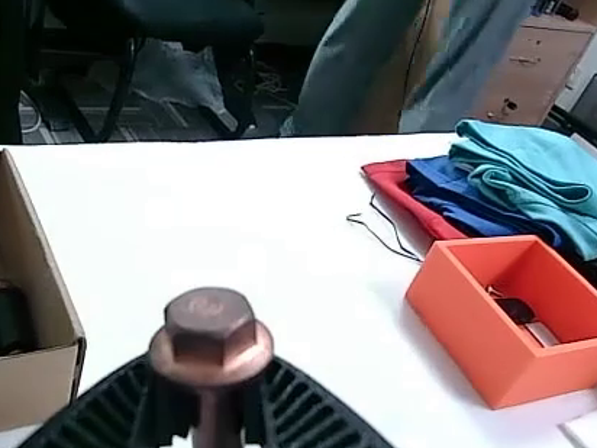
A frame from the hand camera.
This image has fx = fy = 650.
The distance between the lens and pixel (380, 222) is 1.7 ft.
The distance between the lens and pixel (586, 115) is 8.3 ft.
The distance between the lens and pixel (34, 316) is 1.1 ft.
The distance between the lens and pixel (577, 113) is 8.4 ft.
